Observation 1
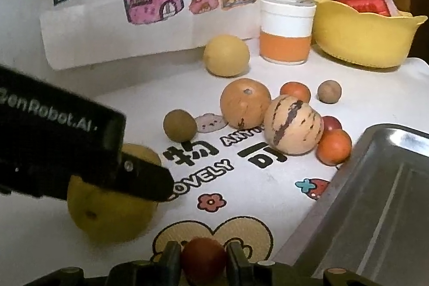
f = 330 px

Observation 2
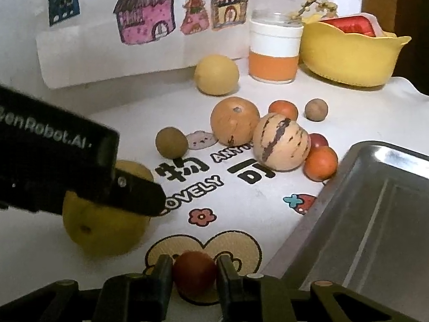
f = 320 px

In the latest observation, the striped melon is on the right.
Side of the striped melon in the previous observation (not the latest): right.
